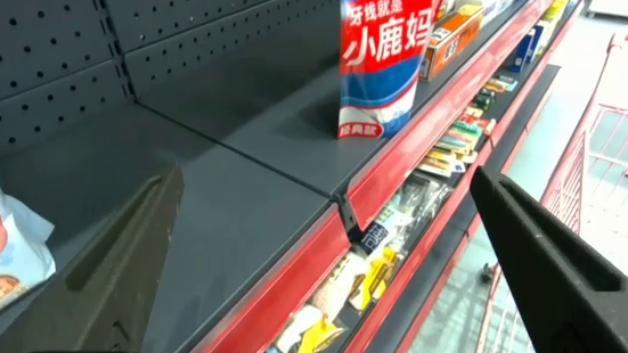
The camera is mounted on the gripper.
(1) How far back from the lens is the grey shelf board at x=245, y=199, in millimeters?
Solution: 326mm
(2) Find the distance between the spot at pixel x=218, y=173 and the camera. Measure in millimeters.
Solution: 355mm
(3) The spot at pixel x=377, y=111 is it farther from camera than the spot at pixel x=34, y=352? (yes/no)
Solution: yes
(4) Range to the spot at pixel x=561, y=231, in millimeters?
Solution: 96mm
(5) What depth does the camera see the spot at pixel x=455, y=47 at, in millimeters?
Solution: 529mm
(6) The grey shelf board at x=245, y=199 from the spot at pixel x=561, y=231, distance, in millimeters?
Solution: 261mm
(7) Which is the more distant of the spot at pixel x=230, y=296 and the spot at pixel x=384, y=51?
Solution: the spot at pixel x=384, y=51
